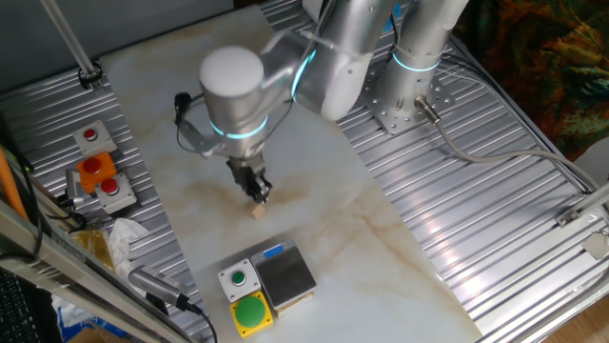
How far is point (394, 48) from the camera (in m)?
1.083
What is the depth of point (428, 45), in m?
1.008
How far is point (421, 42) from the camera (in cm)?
100.4
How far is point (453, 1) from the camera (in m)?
0.878
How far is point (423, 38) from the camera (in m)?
0.993
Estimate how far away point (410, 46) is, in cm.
102.6
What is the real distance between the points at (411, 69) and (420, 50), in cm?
6.3
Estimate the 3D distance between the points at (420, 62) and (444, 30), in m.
0.104
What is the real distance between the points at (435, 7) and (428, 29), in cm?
6.6
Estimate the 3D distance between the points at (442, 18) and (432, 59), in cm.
14.1
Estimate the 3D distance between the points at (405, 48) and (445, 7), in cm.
16.1
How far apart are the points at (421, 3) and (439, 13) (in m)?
0.045
